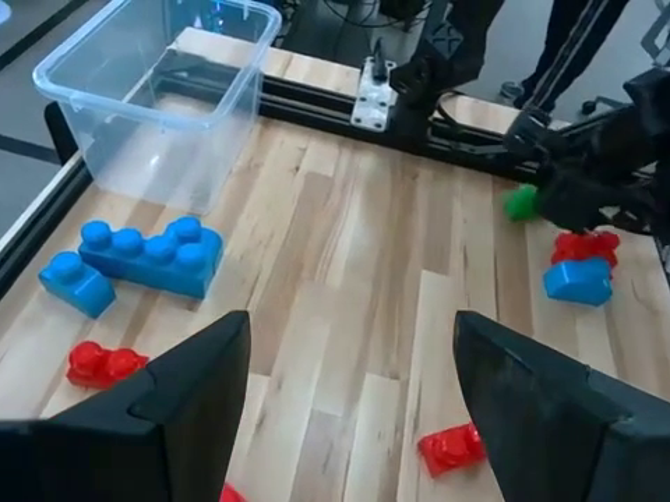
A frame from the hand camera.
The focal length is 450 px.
(1) distance from point (292, 152) to point (296, 467)? Measure in centimetres. Leave out the unit.
Solution: 40
(2) Quick one: point (221, 296) nearer the lens than point (426, 478)?
Solution: Nope.
(3) Distance of point (345, 435) from the lens? Measure in centimetres. Leave out the unit.
Solution: 41
(4) Point (296, 467) closer than 60 centimeters to the lens?
Solution: Yep.
(5) Which is closest to the camera between point (292, 152) and point (123, 239)?
Solution: point (123, 239)
(6) depth of point (441, 193)
Measure in centimetres. Leave out the unit.
Solution: 62
